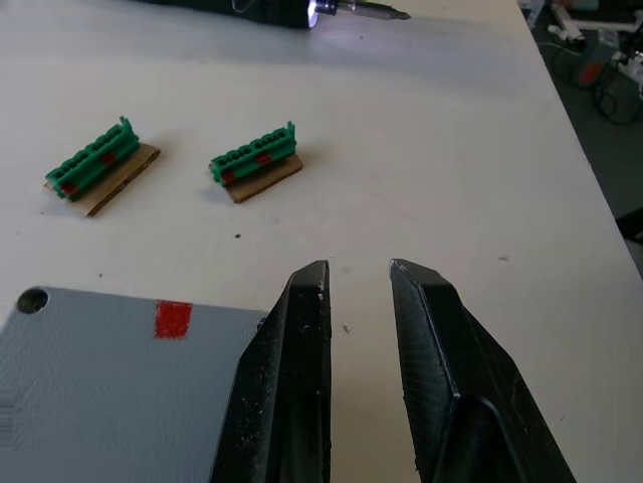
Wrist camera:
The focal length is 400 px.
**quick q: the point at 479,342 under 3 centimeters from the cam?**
No

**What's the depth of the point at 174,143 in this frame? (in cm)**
21.7 centimeters

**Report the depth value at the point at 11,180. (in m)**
0.194 meters

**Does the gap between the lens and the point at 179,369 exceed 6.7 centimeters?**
Yes

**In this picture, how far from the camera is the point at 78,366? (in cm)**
10.2 centimeters

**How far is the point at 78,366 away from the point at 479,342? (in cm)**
9.8 centimeters

